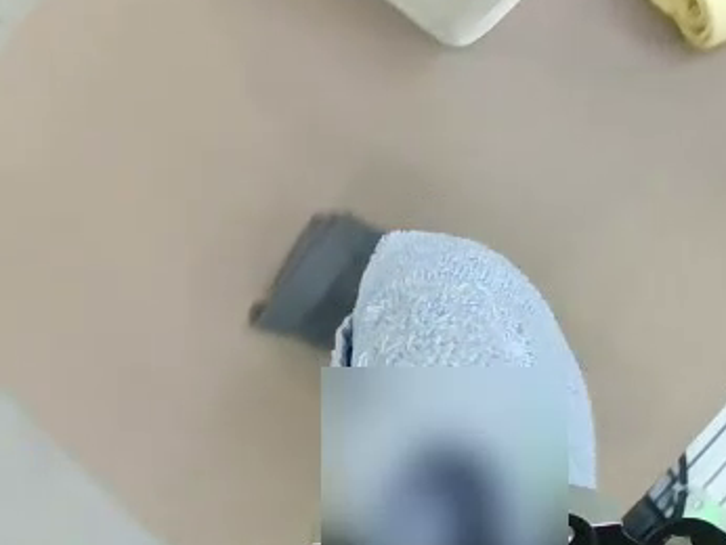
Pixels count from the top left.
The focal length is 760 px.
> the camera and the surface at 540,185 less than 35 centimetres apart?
No.
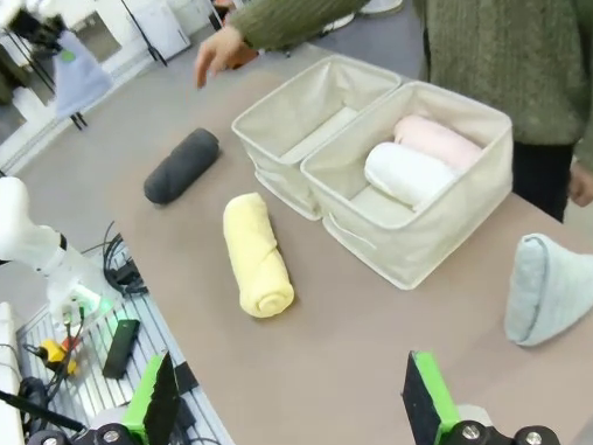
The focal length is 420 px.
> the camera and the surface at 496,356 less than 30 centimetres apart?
No.
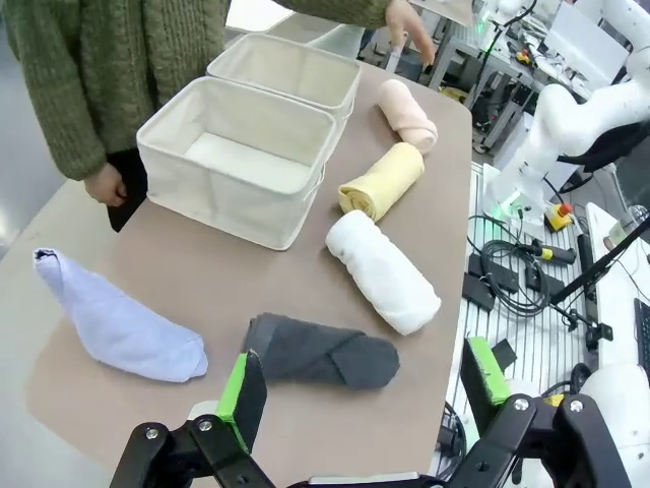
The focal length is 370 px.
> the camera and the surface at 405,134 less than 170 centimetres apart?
Yes.
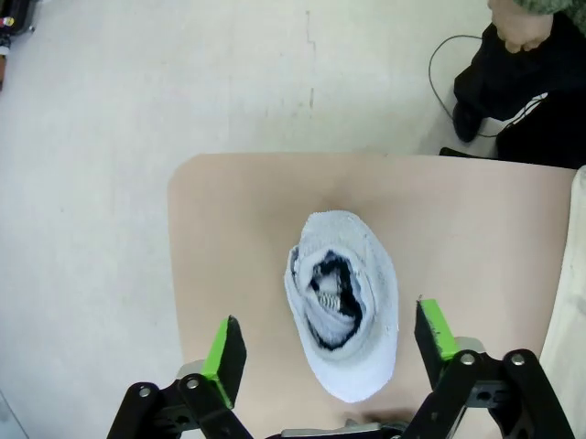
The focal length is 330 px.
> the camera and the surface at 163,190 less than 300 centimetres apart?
Yes.
